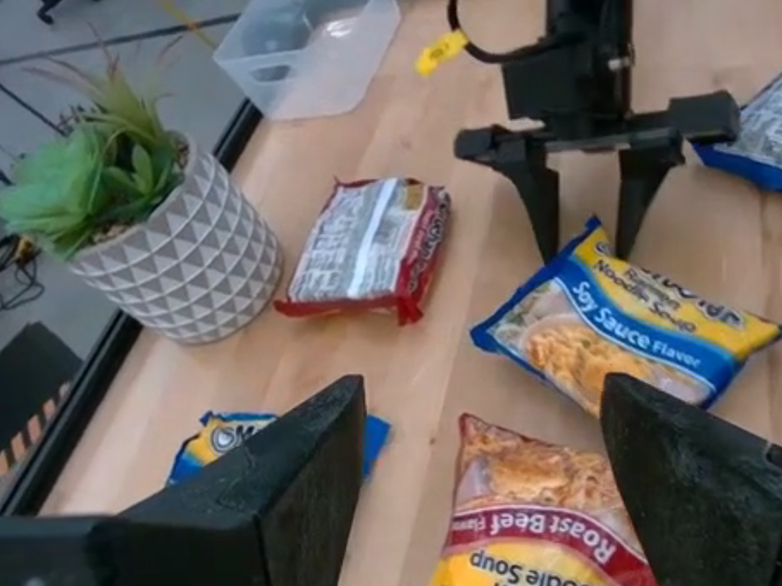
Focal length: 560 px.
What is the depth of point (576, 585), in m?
0.238
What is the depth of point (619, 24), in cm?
33.3
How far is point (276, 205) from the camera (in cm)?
53.3
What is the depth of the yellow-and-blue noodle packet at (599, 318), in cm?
31.6
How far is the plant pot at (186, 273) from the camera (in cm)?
42.0
